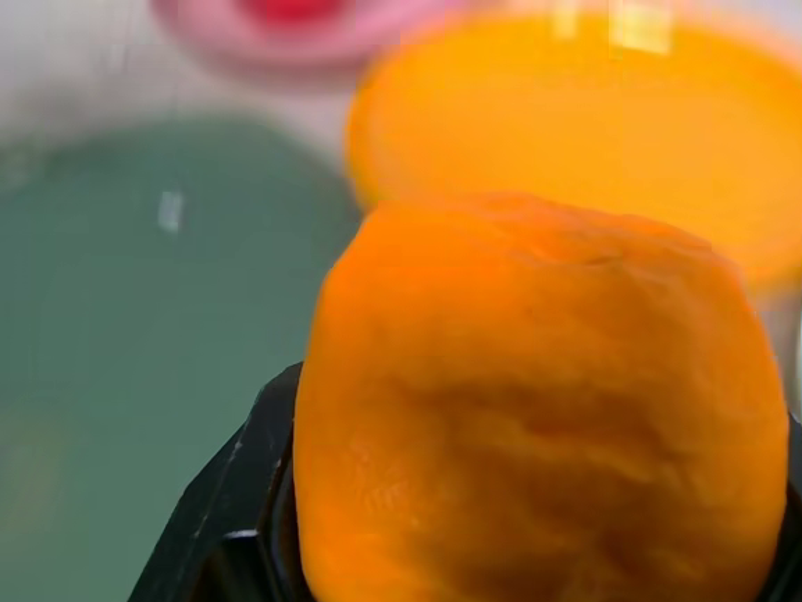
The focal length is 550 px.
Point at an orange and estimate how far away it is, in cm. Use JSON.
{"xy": [535, 444], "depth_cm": 5.5}
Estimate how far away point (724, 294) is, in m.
0.06
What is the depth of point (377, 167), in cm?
22.3
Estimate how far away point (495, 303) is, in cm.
5.7
